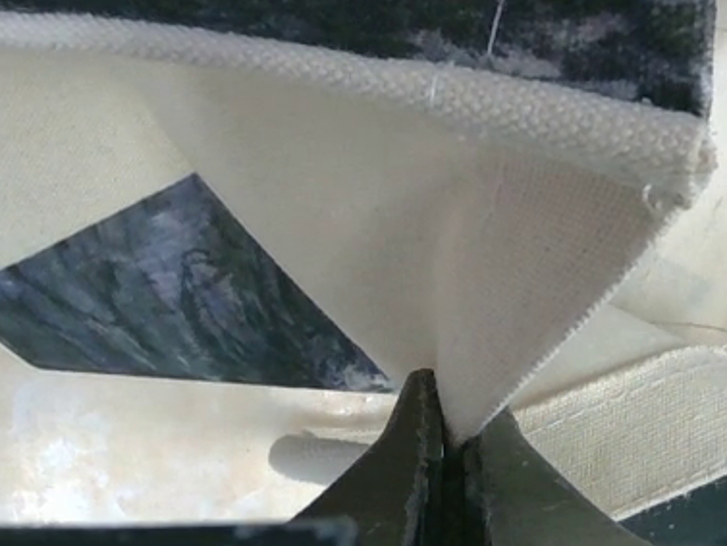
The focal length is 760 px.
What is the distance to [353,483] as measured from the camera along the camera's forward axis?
0.307ft

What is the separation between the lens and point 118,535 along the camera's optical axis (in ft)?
0.116

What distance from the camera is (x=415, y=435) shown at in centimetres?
11.1

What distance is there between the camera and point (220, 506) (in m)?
0.313

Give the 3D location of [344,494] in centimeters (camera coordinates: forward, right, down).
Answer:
(9.0, -0.2, 2.7)

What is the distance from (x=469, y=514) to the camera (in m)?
0.086

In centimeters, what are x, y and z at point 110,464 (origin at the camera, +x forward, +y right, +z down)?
(29.5, -9.5, 7.2)

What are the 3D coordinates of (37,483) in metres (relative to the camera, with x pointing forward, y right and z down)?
(0.285, -0.117, 0.076)

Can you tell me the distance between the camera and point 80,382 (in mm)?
290

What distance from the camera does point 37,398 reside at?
0.283 m

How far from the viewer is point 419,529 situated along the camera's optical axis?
7.8 cm

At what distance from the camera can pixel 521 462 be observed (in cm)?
9.9
